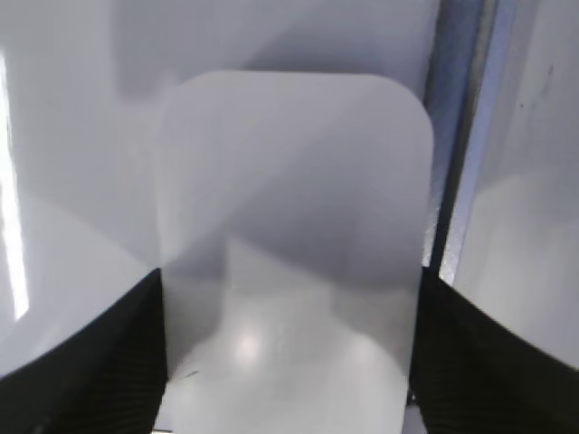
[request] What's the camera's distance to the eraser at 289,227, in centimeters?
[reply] 10.3 cm
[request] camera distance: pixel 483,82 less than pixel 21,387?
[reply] No
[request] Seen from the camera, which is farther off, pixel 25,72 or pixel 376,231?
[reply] Pixel 25,72
